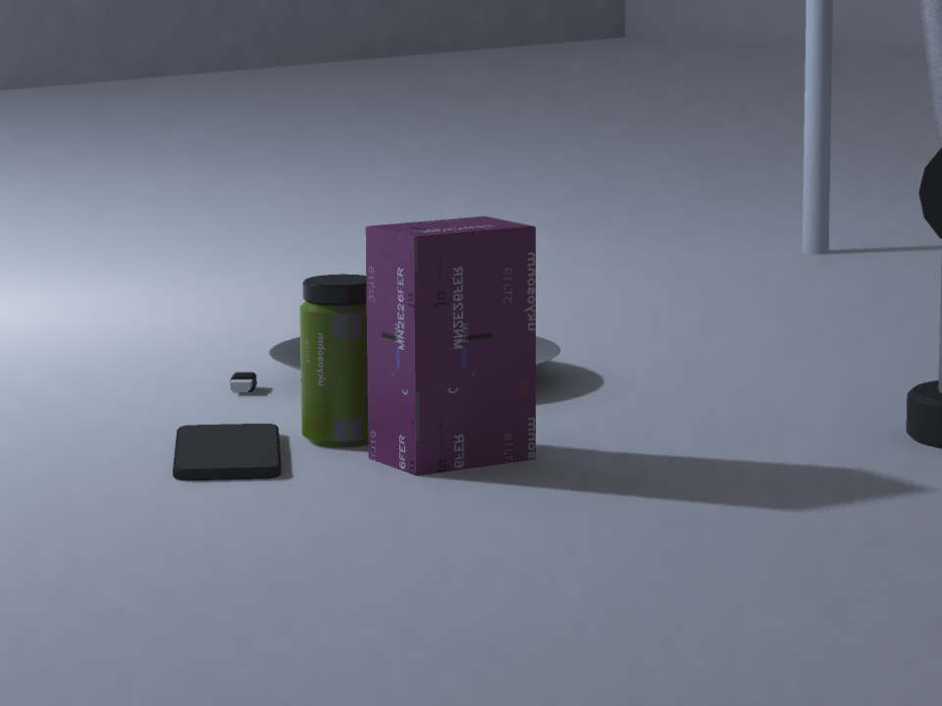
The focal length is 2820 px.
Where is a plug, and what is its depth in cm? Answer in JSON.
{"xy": [243, 381], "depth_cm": 223.5}
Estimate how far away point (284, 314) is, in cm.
262.4
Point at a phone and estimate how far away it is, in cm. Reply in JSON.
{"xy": [227, 452], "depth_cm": 198.6}
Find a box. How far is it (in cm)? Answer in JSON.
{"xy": [450, 343], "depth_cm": 194.4}
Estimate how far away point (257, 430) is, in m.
2.059
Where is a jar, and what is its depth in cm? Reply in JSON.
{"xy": [334, 361], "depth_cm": 202.2}
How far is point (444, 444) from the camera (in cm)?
195.3
